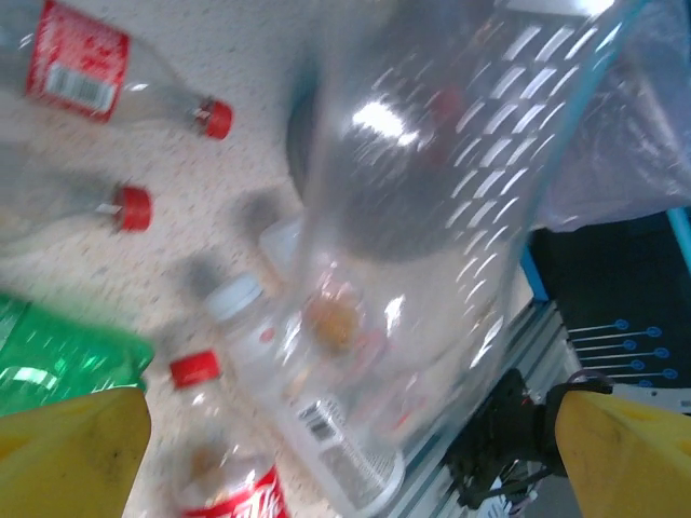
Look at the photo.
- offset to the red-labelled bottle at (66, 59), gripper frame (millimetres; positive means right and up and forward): -166, 66, 196
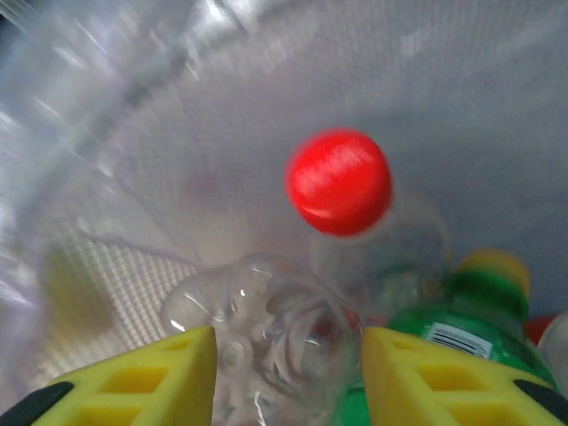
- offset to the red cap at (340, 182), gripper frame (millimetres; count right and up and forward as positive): 13, 40, 19
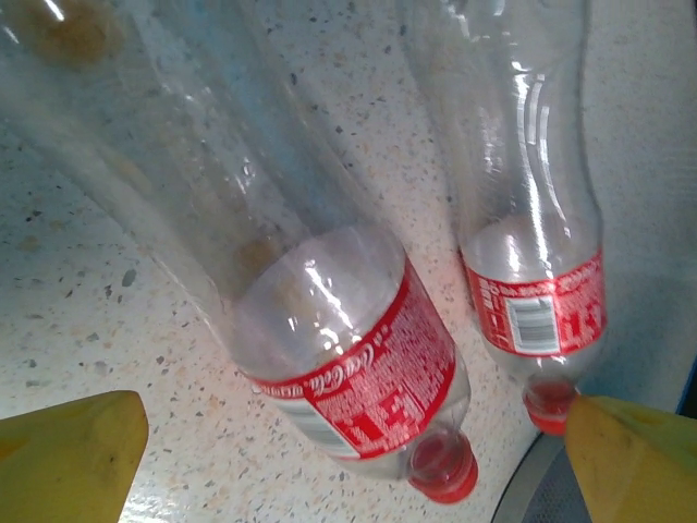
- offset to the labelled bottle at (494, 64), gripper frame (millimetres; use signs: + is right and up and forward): 48, 67, 95
